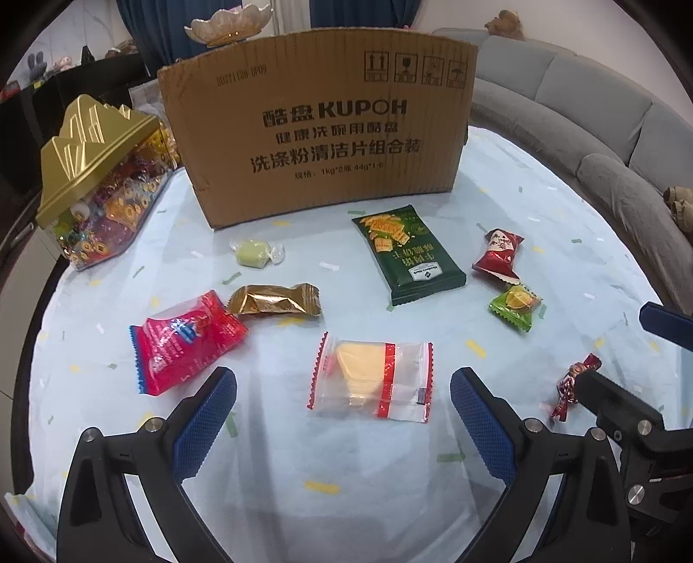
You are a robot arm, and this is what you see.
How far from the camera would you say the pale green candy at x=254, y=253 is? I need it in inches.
7.0 inches.
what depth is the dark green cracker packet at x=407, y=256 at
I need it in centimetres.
Approximately 16.7 centimetres.
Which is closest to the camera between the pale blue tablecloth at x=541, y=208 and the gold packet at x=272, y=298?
The gold packet is nearer the lens.
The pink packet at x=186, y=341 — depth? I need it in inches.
Estimated at 4.7 inches.
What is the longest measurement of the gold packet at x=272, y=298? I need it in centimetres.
It measures roughly 5.5 centimetres.
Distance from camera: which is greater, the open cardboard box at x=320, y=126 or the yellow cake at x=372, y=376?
The farther one is the open cardboard box.
